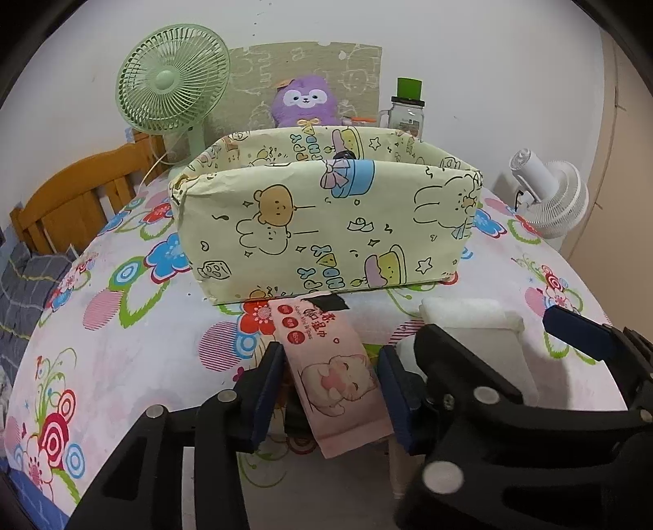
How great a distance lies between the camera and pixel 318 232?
0.140m

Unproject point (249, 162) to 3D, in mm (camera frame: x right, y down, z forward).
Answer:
(-84, -129, 233)

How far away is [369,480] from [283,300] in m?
0.108

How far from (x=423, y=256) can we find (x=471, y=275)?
0.074 metres

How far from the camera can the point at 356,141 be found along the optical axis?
0.236m

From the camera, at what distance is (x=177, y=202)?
0.109 metres

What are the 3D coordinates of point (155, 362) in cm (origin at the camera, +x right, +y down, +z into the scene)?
(-12.1, 5.4, 13.8)

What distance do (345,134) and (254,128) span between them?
0.408 m

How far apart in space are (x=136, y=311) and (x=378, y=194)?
0.212m

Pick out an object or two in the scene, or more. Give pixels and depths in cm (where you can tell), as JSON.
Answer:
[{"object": "green fan", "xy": [173, 83]}, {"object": "purple plush", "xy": [304, 102], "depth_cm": 40.6}, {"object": "pale yellow cartoon-print box", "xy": [326, 228], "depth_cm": 14.0}]

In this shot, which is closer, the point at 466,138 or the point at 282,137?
the point at 282,137

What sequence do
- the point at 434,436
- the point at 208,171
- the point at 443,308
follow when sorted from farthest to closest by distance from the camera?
the point at 208,171 → the point at 443,308 → the point at 434,436

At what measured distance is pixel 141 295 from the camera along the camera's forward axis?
18.4 centimetres

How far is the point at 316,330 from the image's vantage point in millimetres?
126

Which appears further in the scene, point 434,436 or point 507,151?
point 507,151

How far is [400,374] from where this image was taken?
8.9cm

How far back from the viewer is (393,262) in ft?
0.552

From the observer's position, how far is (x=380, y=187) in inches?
4.97
